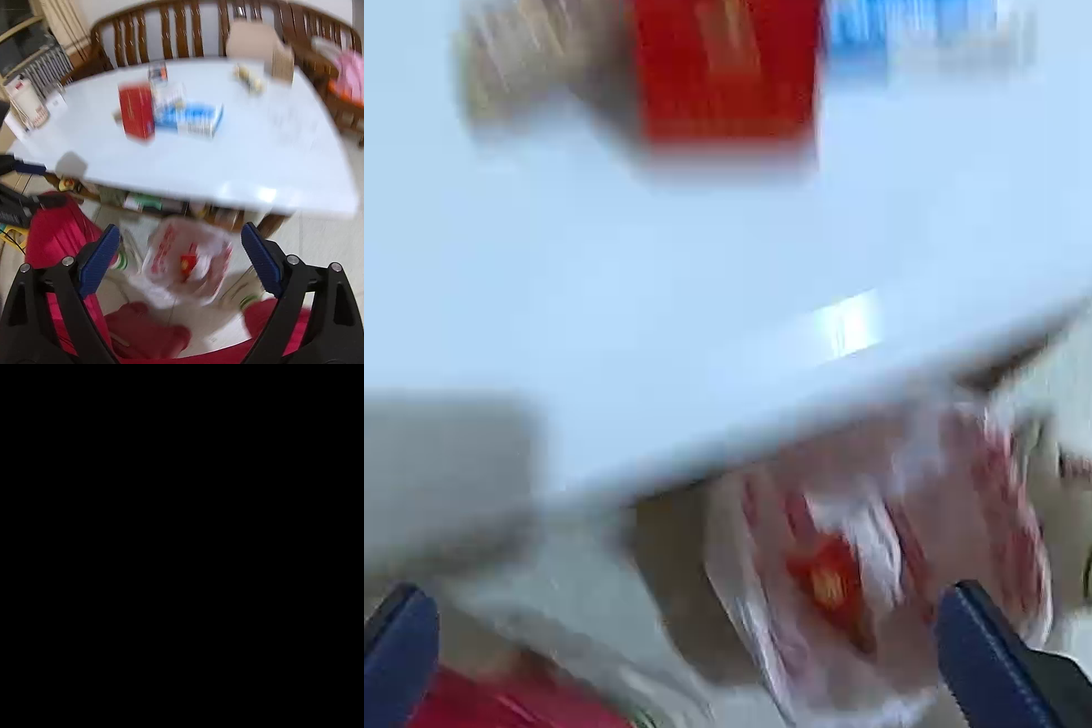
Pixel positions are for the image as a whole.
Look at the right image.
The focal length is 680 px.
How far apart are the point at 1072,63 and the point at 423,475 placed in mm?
299

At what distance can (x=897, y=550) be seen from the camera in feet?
2.062

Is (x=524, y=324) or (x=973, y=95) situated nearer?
(x=524, y=324)

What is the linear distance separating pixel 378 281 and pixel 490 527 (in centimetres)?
9.4

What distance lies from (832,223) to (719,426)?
0.251 ft

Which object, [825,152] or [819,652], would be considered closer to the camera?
[825,152]

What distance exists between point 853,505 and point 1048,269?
1.492ft

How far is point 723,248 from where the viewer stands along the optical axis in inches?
8.40

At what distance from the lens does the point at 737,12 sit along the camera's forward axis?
0.565 ft

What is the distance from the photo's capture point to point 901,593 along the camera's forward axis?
2.006 ft

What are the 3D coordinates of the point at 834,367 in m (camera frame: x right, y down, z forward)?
(0.032, 0.001, 0.204)

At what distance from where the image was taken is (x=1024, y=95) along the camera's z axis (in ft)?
0.788

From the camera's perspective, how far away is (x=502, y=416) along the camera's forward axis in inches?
7.66

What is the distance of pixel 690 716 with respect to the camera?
2.006 feet

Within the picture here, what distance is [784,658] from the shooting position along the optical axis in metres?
0.525

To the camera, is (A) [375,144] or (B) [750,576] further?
(B) [750,576]

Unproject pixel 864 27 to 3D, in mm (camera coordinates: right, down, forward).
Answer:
(50, -120, 220)
